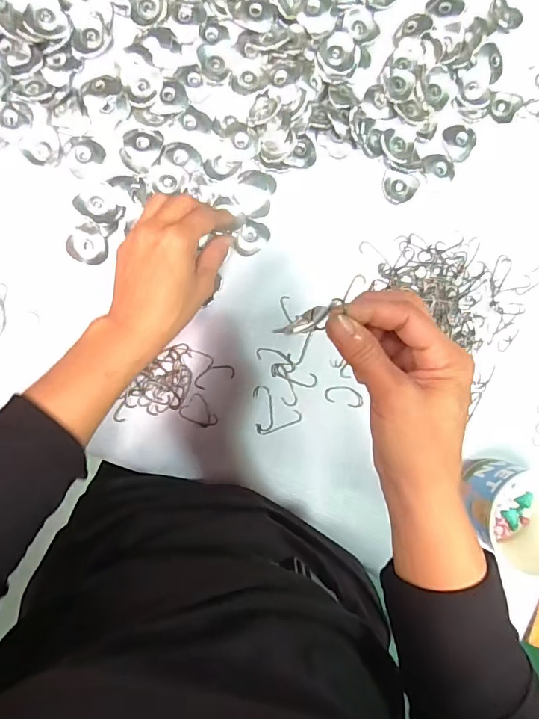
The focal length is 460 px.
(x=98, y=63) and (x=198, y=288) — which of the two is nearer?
(x=198, y=288)

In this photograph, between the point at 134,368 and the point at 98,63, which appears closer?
the point at 134,368

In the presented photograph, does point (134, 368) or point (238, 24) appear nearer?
point (134, 368)

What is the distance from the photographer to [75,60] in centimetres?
41.6

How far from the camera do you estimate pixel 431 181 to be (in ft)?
1.512

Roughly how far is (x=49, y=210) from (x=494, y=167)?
1.421 feet

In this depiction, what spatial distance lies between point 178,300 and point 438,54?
36.1 centimetres

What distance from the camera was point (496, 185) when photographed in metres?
0.472

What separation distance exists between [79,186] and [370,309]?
1.006ft

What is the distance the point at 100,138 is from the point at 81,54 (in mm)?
74

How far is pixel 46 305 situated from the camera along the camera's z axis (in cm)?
41.8

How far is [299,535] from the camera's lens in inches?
14.45

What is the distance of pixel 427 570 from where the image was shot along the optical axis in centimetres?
25.6

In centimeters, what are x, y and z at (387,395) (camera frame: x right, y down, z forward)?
(6.1, 1.8, 24.2)

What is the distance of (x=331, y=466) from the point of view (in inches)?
17.52

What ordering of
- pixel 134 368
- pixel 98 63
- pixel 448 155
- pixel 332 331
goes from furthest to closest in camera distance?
pixel 448 155 → pixel 98 63 → pixel 134 368 → pixel 332 331

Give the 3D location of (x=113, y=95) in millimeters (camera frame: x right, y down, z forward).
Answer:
(-139, -236, 416)

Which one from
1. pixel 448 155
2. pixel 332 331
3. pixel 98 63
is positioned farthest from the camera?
pixel 448 155

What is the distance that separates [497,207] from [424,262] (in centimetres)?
9.8

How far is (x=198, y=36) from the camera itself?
430 mm

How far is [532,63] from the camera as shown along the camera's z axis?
471 mm

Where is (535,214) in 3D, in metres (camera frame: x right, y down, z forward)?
(0.275, -0.149, 0.480)

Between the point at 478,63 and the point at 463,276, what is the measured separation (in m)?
0.207
